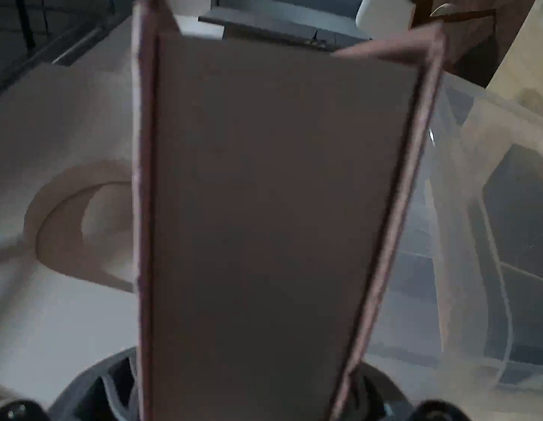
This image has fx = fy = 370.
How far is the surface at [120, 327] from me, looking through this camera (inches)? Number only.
51.4
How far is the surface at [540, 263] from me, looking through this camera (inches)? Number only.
8.6
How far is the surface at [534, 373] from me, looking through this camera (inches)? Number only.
7.1
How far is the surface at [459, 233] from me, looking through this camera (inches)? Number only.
8.2
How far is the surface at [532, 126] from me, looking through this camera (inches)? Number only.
14.8
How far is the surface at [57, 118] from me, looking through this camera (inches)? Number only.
83.1
